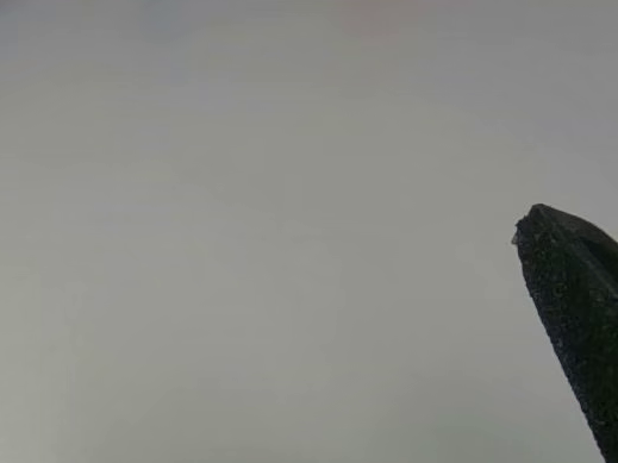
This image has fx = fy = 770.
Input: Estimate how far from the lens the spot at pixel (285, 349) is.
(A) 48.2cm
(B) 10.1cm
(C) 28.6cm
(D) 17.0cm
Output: C
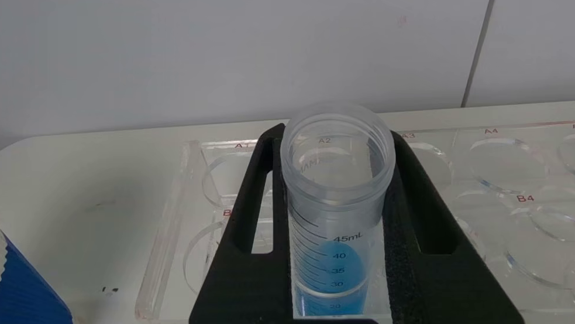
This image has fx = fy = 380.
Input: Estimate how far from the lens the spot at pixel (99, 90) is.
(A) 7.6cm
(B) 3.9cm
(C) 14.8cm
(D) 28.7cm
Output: D
